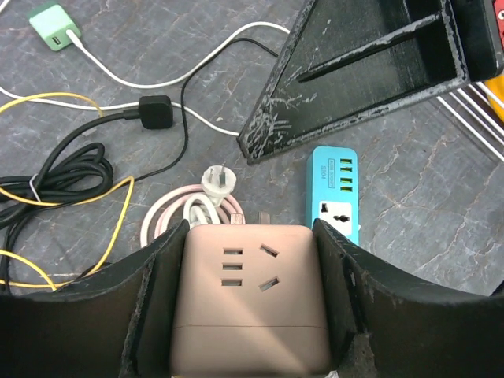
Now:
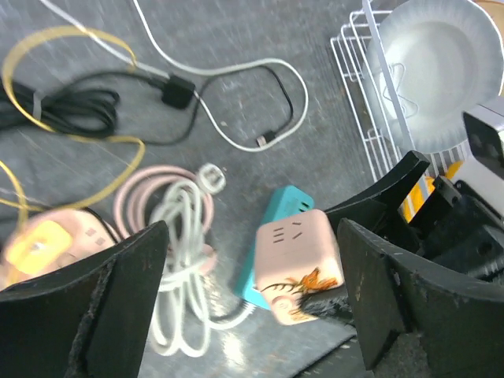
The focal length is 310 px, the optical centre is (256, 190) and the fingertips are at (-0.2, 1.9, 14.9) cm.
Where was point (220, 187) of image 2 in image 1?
[232, 185]
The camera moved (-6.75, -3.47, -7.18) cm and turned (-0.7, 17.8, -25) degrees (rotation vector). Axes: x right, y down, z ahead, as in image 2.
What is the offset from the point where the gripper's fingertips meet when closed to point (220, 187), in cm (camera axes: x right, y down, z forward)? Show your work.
In image 1: (232, 185)
Lens distortion: small
Without the rotation = (232, 185) rotated by (0.7, -17.8, 25) degrees = (138, 149)
Disparity in x = 138 - 220 = -82 px
Pixels from centre = 138 - 256 = -118 px
Depth = (focal length * move right - pixels from centre * move ahead) / disparity = (310 * (-6.75) - (-118) * (-7.18)) / (-82) = (-2092.5 - 847.24) / (-82) = -2939.74 / (-82) = 35.9 cm
Right of the camera = (x - centre x) * depth / focal length = (220 - 256) * 35.9 / 310 = -4.2 cm
Down from the camera = (y - centre y) * depth / focal length = (187 - 190) * 35.9 / 310 = -0.3 cm
Offset = (right, down, depth) - fingertips = (-4.2, -0.3, 35.9) - (-0.2, 1.9, 14.9) = (-4.0, -2.2, 21.0) cm
Would closing now pinch that exact spot? no
